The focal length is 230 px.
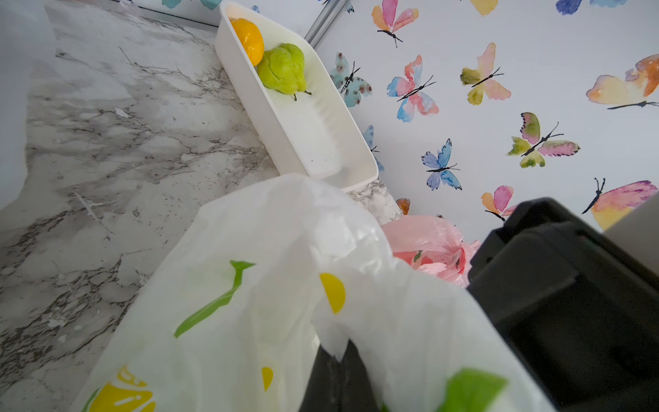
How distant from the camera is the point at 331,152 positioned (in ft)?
1.781

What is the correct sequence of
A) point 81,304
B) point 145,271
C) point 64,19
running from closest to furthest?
point 81,304, point 145,271, point 64,19

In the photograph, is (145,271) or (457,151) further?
(457,151)

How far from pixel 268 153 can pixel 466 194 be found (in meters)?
0.575

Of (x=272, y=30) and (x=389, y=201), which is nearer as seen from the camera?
(x=272, y=30)

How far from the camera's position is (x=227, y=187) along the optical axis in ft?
1.037

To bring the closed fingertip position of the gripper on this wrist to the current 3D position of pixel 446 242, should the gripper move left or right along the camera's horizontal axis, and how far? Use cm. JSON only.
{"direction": "right", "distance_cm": 20.4}

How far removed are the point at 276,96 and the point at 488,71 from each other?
0.503 meters

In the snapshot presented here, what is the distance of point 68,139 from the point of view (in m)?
0.218

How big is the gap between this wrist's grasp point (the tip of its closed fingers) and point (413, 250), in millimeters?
361

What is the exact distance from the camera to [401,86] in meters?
0.647

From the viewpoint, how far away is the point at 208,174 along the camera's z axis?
0.304 metres

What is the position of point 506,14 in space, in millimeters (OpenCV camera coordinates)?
(380, -401, 506)

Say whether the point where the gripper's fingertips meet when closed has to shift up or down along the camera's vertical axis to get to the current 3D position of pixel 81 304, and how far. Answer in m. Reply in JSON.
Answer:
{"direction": "down", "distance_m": 0.019}

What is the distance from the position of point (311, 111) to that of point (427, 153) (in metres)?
0.358

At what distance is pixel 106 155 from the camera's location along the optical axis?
233 millimetres

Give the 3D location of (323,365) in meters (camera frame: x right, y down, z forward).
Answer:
(-0.003, 0.046, 0.073)

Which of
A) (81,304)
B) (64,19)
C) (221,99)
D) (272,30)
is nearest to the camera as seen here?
(81,304)

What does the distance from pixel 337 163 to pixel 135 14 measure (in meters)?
0.394

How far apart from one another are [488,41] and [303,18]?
46.3 cm

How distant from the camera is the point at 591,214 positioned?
56.1cm

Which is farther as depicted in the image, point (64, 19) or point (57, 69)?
point (64, 19)

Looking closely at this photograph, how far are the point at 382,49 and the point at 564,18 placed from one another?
0.376 m

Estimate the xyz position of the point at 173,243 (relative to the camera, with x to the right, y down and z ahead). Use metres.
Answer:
(-0.168, 0.033, 0.244)

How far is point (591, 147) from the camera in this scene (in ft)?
1.702

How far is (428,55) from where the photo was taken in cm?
59.5

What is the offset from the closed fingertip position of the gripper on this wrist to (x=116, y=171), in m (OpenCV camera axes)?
(-0.219, -0.087, 0.138)
